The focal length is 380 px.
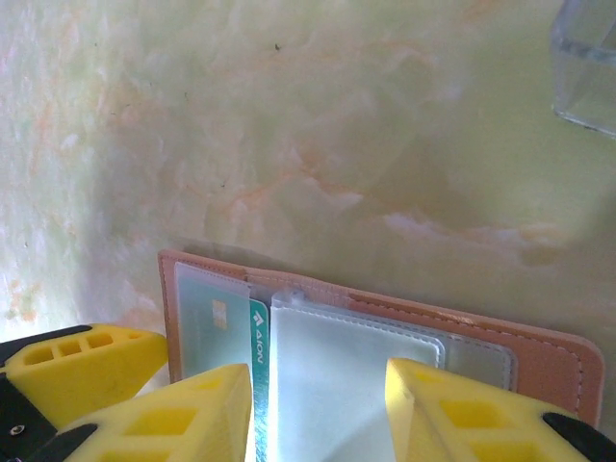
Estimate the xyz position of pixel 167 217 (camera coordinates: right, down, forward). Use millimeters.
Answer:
(-66, -7, 174)

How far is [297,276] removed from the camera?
12.2cm

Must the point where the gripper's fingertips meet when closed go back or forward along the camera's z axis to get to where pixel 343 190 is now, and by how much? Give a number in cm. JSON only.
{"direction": "forward", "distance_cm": 1.9}

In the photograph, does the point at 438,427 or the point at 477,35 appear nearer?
the point at 438,427

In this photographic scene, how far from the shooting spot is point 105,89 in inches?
7.82

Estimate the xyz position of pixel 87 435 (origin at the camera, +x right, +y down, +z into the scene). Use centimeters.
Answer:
(-3.7, 3.3, 6.1)

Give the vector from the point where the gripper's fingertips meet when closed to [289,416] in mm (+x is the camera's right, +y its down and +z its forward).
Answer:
(-9, 27, 34)

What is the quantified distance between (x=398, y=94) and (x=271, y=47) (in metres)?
0.050

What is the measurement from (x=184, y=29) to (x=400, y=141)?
10.8cm

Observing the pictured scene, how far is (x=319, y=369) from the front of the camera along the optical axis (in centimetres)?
11.7

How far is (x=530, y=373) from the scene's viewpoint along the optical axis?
3.30 inches

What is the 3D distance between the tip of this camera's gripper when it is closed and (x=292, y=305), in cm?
3.1

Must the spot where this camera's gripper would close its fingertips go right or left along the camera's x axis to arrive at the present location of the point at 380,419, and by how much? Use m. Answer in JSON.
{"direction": "right", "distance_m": 0.018}

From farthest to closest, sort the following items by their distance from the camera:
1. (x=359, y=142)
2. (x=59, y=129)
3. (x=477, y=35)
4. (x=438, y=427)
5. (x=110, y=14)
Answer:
1. (x=59, y=129)
2. (x=110, y=14)
3. (x=359, y=142)
4. (x=477, y=35)
5. (x=438, y=427)

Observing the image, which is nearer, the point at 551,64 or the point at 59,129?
the point at 551,64

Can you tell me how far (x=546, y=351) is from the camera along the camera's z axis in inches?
3.21

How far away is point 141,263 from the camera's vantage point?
196 millimetres

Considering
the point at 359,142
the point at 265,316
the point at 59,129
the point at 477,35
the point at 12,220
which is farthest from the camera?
the point at 12,220

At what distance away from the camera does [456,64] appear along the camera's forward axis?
0.286 feet

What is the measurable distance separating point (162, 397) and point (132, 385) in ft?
0.410

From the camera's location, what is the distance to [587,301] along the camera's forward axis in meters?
0.077

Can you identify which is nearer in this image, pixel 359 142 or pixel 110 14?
pixel 359 142

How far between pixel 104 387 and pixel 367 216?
147 millimetres

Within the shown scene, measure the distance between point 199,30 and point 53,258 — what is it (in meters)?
0.230

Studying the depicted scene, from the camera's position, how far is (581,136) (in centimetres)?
7.4

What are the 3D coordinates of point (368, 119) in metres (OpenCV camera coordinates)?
(0.016, -0.031, 0.104)

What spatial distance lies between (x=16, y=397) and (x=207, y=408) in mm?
131
